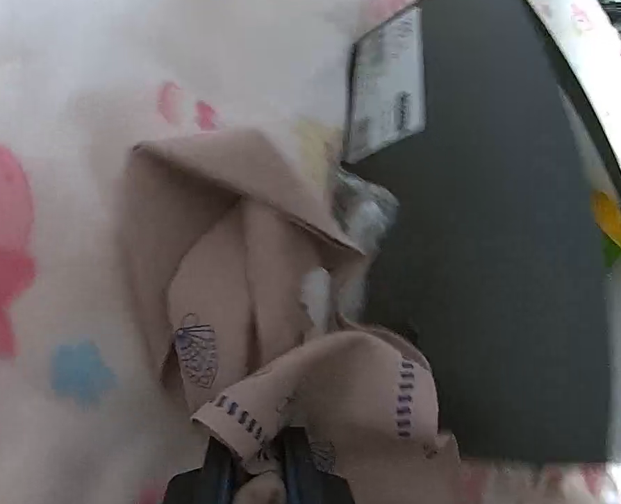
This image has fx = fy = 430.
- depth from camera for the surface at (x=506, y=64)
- I'd estimate 6.4 inches.
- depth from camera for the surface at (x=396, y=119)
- I'd estimate 8.2 inches.
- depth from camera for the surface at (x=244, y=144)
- I'd estimate 5.4 inches.
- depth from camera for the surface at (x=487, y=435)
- I'd estimate 4.6 inches.
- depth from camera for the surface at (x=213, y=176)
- I'd estimate 5.1 inches.
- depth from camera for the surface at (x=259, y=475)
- I'd estimate 3.9 inches.
